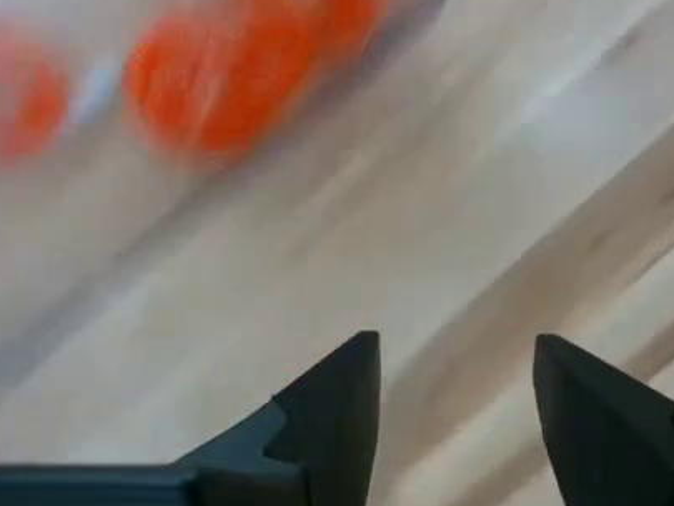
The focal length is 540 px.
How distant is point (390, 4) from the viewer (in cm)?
22.4

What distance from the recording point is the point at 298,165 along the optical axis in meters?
0.234

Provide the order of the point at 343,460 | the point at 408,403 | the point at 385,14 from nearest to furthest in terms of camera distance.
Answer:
the point at 343,460
the point at 385,14
the point at 408,403

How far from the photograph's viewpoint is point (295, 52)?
21.2 cm

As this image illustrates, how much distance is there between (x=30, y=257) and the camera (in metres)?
0.244

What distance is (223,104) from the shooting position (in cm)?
21.6

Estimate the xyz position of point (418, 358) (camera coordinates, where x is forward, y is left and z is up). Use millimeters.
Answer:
(243, -38, -48)

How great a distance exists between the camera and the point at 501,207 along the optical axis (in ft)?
0.761

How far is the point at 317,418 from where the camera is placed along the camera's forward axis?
69 mm

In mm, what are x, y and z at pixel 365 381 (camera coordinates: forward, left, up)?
(84, -5, -20)

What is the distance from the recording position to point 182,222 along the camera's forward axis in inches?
9.41

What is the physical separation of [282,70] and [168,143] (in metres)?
0.054

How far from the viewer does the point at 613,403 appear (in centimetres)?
7.0

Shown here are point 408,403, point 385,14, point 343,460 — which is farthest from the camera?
point 408,403

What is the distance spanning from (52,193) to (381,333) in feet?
0.487

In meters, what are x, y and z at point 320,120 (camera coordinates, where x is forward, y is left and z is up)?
(0.231, 0.006, 0.055)

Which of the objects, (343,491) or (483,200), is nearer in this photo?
(343,491)

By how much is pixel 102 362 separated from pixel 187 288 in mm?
50

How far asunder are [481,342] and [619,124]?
0.380ft

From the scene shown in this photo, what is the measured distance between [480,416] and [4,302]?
8.37 inches

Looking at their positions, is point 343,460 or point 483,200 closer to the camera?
point 343,460

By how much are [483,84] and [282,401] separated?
0.191 meters
